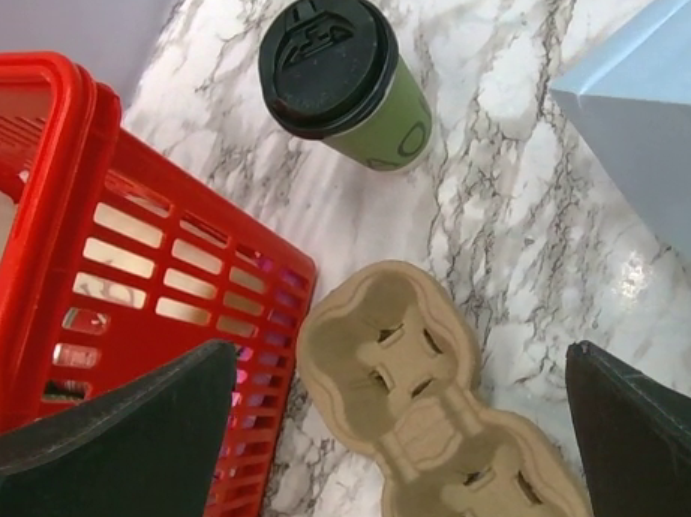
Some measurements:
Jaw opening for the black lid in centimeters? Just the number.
8.6

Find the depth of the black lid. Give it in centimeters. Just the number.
34.2

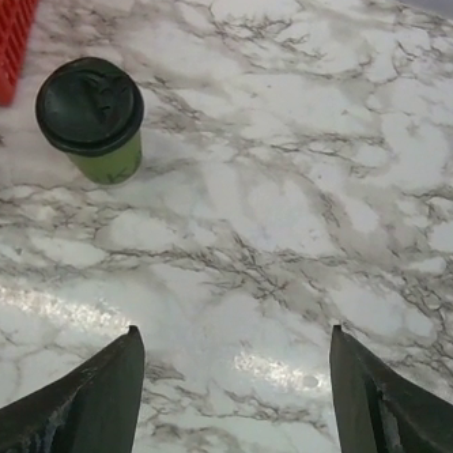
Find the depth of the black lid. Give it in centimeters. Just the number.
45.1

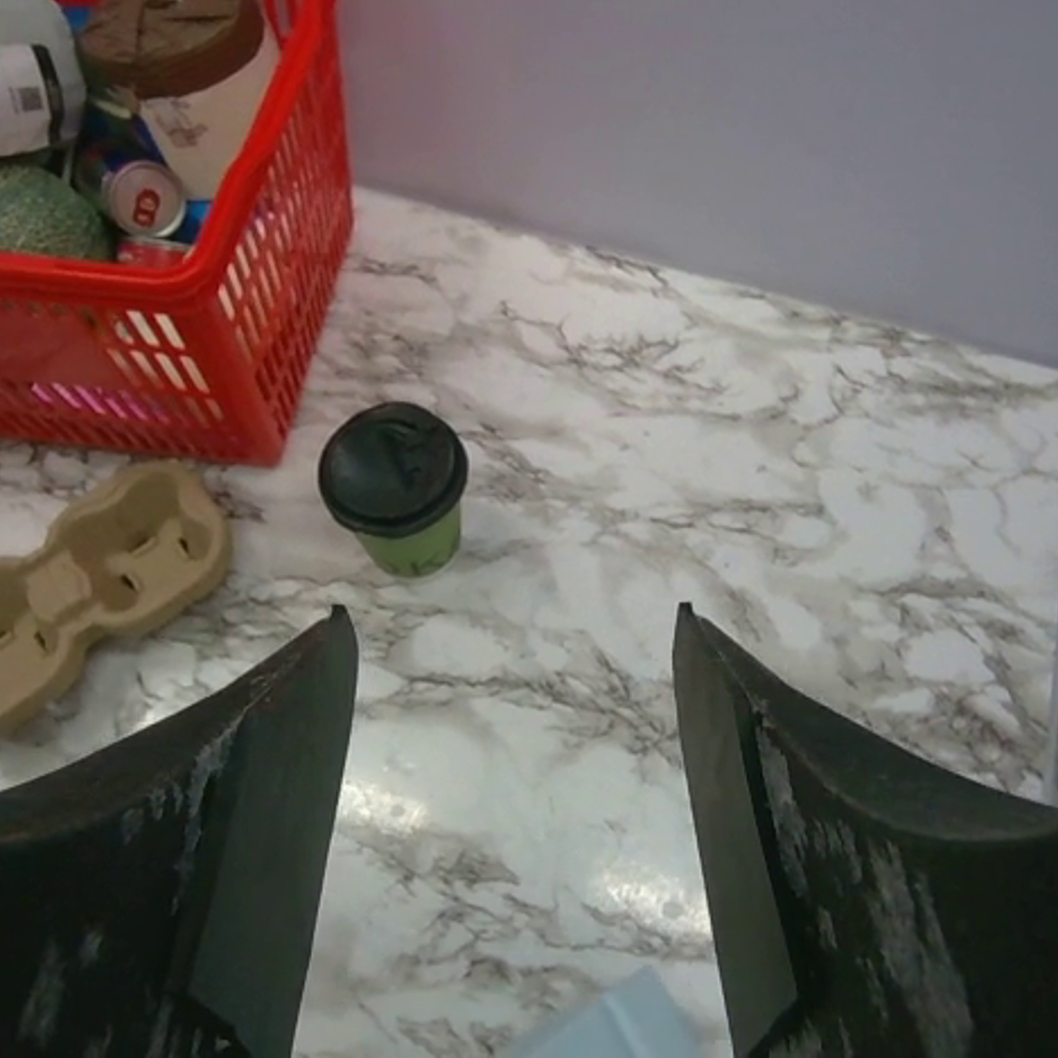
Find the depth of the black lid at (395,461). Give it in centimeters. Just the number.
53.3

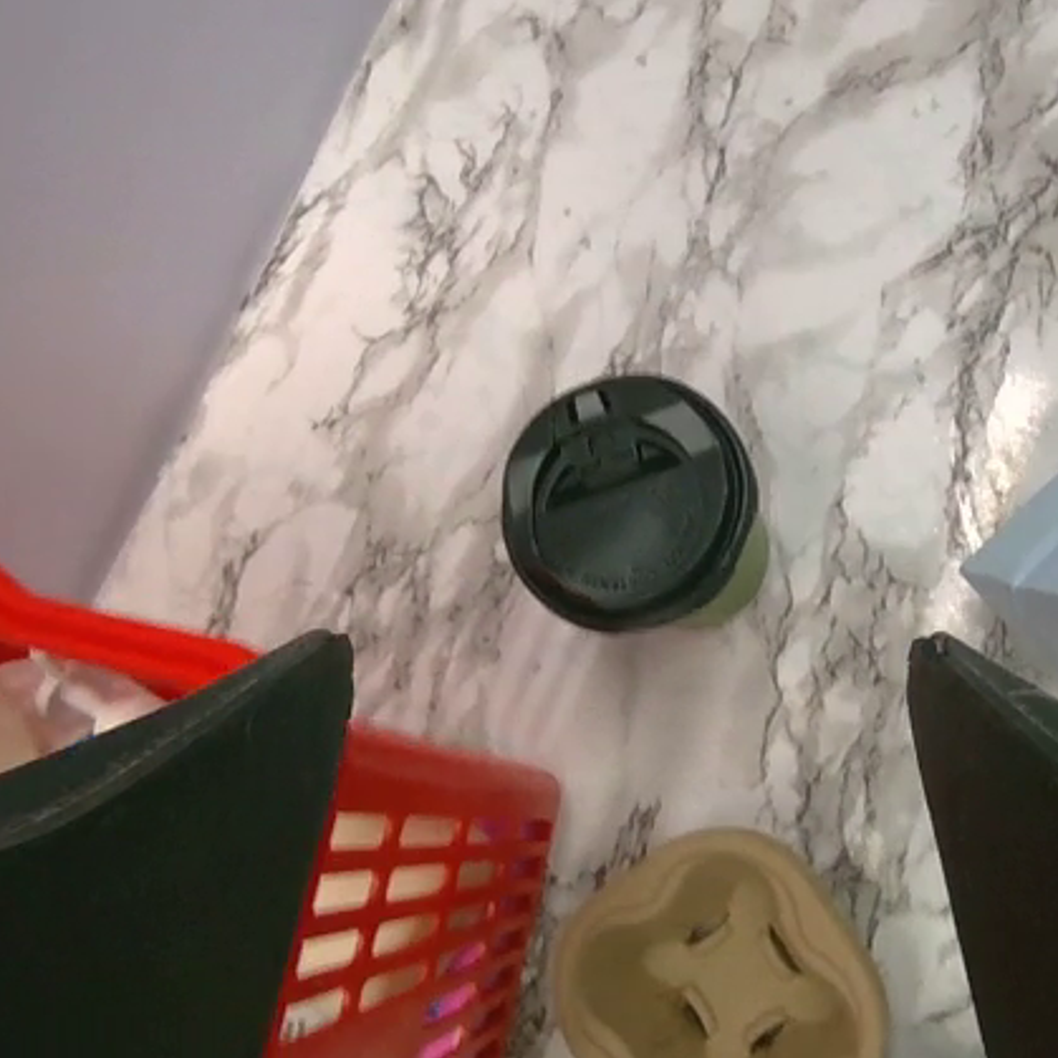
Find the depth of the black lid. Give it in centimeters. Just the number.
33.0

